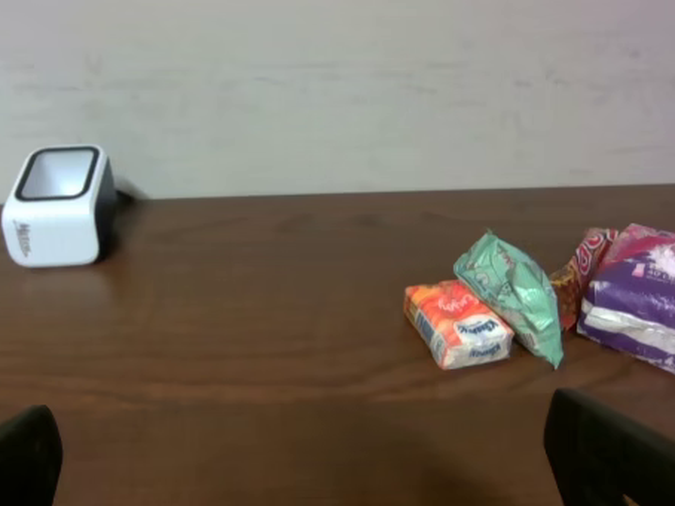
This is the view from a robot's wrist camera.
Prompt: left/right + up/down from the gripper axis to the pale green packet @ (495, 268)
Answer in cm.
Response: Right 15.8 centimetres / down 8.7 centimetres.

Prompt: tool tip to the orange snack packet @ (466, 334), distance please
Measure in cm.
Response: 27.5 centimetres.

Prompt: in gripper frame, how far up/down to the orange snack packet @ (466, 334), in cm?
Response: Down 11.4 centimetres.

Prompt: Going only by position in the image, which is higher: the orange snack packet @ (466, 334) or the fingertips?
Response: The orange snack packet @ (466, 334).

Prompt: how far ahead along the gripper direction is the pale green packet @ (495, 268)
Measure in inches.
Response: 10.6 inches.

